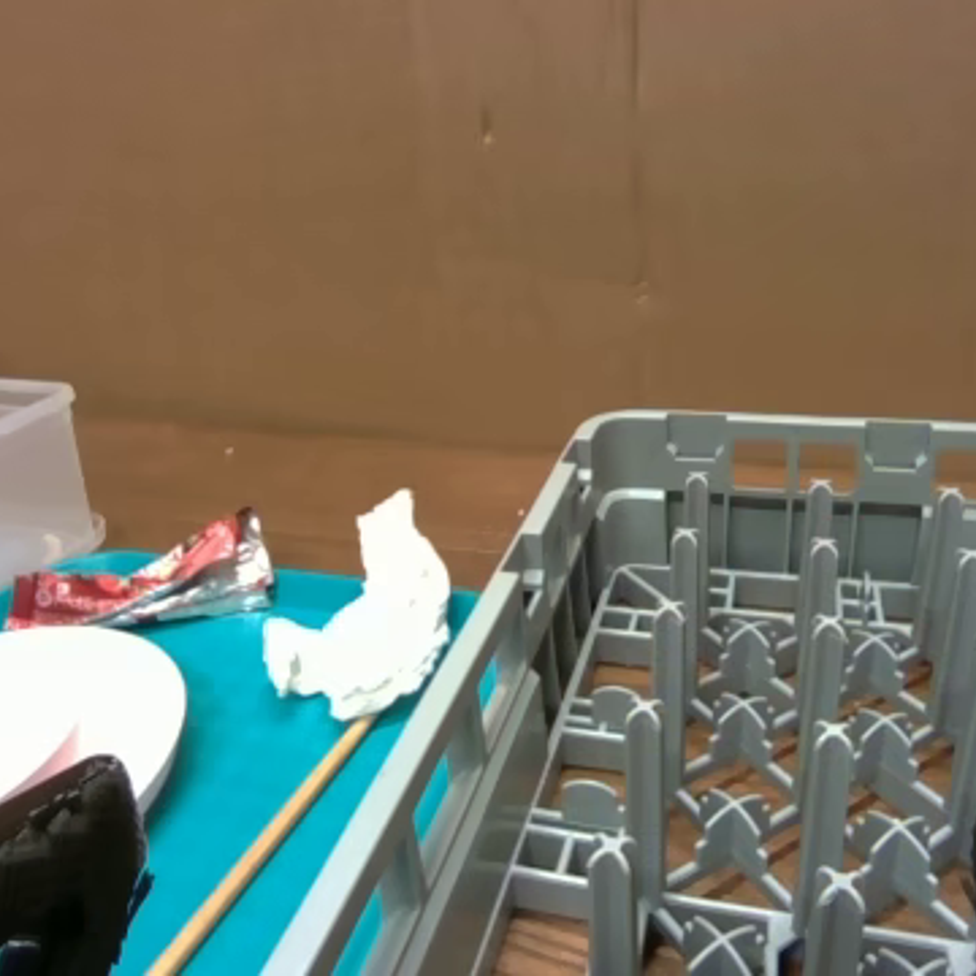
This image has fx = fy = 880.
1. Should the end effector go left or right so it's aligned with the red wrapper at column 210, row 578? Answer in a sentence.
The answer is left.
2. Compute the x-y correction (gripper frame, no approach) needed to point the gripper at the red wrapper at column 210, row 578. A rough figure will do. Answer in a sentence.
Shift 18 centimetres left and 17 centimetres down.
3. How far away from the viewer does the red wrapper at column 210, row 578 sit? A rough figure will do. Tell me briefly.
Estimated at 47 centimetres.
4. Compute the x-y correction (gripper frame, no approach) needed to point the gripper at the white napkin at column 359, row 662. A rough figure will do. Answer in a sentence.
Move 9 centimetres left and 16 centimetres down.
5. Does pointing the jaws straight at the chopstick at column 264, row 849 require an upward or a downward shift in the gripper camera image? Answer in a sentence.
Head down to aim at the chopstick at column 264, row 849.
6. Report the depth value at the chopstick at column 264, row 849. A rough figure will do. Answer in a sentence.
I'd say 32 centimetres.
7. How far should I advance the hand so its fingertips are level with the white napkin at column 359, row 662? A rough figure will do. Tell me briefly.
25 centimetres or so.
